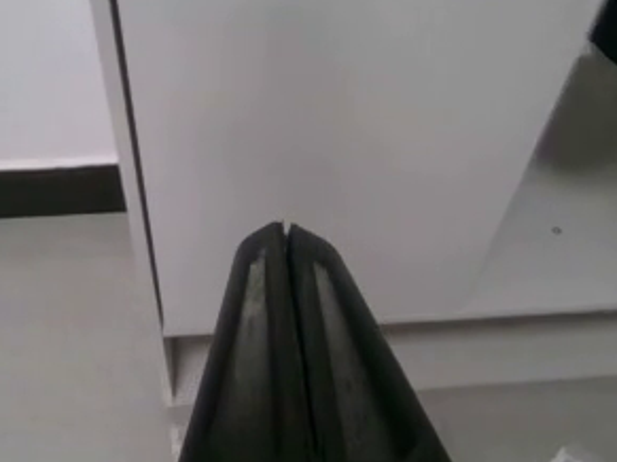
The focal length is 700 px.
shallower of the spot at pixel column 535, row 270 and the spot at pixel column 227, row 58: the spot at pixel column 227, row 58
the spot at pixel column 58, row 24 distance to camera: 51.6 cm
distant one of the spot at pixel column 486, row 73, the spot at pixel column 514, row 338: the spot at pixel column 514, row 338
